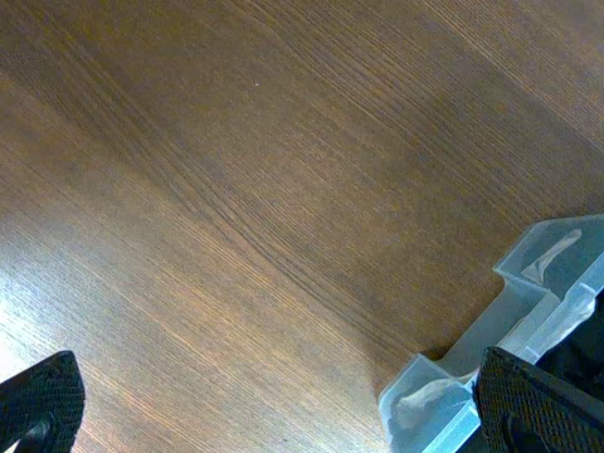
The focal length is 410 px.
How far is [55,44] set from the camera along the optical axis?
360mm

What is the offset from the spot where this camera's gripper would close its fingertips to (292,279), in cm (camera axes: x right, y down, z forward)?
(-0.4, 1.5, 28.3)

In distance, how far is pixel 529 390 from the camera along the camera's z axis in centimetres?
7.8

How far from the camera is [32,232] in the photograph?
366mm

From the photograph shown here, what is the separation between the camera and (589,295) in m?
0.257

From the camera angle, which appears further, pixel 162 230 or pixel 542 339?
pixel 162 230

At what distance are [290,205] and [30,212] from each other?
0.789ft

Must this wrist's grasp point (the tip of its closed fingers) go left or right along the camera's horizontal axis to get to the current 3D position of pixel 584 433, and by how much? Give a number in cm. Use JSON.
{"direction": "right", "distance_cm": 4.9}

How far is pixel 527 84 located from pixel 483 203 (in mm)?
115

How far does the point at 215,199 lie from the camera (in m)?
0.372

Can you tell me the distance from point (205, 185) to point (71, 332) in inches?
7.41

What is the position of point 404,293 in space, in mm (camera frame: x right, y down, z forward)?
(95, 62, 383)

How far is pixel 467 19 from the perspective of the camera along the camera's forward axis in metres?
0.375

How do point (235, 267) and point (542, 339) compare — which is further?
point (235, 267)

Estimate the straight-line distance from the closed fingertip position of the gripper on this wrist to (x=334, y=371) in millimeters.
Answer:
308

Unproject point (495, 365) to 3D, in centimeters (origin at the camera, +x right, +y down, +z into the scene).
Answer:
(4.2, 3.0, 9.0)

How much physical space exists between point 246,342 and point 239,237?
9.9 cm

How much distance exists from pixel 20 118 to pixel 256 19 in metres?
0.234

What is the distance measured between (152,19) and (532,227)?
0.397 meters

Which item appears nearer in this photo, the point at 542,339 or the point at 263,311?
the point at 542,339

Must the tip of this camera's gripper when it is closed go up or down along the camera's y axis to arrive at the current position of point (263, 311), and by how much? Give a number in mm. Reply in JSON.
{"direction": "down", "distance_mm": 45}

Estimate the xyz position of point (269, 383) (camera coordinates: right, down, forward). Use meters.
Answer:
(-0.030, 0.147, 0.381)

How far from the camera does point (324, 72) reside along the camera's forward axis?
0.371 m

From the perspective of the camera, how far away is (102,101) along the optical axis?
36.4 centimetres

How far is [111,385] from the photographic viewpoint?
1.232 feet
